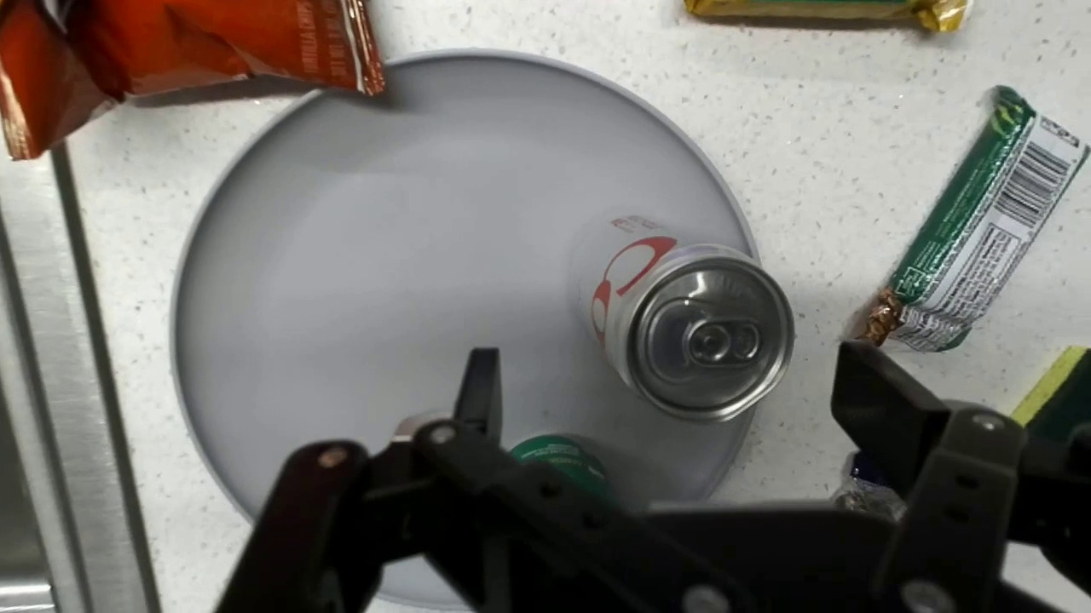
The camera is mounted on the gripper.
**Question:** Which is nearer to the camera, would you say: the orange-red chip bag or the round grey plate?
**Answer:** orange-red chip bag

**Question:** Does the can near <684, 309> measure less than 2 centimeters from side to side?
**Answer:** no

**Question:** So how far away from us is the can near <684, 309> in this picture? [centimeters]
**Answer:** 19.4

